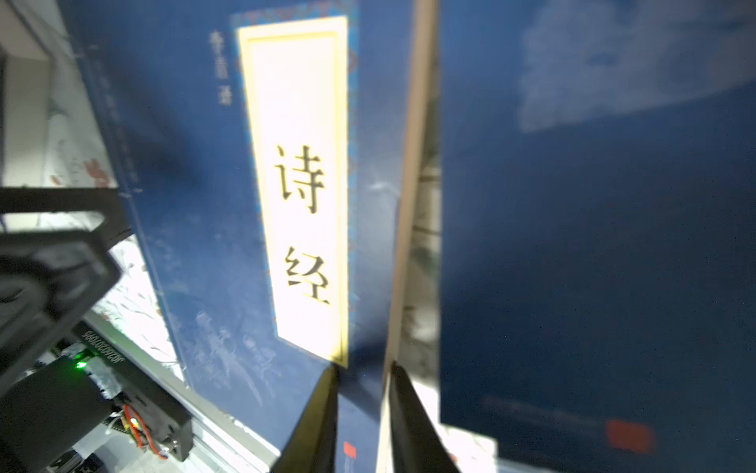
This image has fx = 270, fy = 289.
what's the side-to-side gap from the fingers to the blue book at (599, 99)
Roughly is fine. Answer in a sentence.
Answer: For the fingers to line up with the blue book at (599, 99), the hand should shift 4 centimeters right.
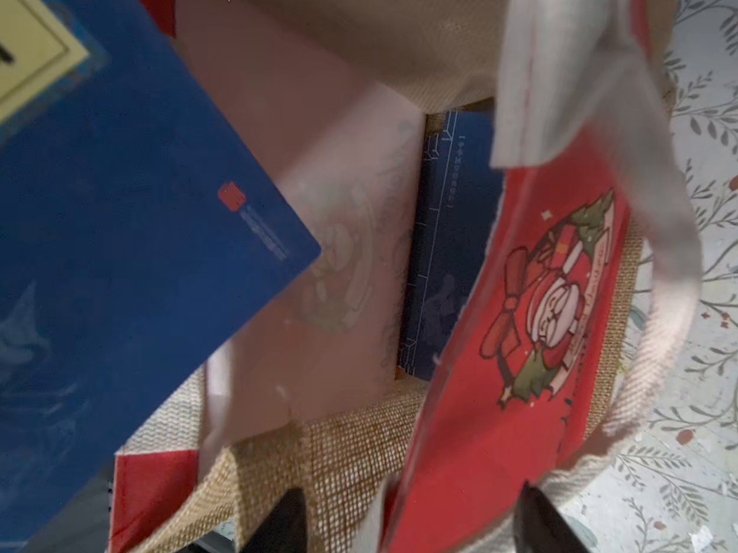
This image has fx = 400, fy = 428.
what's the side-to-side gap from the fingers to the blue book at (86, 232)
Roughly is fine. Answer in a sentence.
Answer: For the fingers to line up with the blue book at (86, 232), the hand should shift 9 centimeters left.
